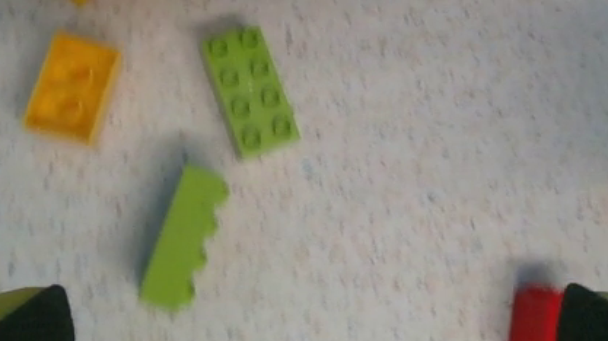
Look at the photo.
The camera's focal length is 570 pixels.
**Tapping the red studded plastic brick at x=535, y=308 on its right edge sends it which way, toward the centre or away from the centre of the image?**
toward the centre

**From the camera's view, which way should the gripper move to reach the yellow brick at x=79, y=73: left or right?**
left

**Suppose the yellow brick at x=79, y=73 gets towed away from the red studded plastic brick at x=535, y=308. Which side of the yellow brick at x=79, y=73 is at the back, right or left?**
right

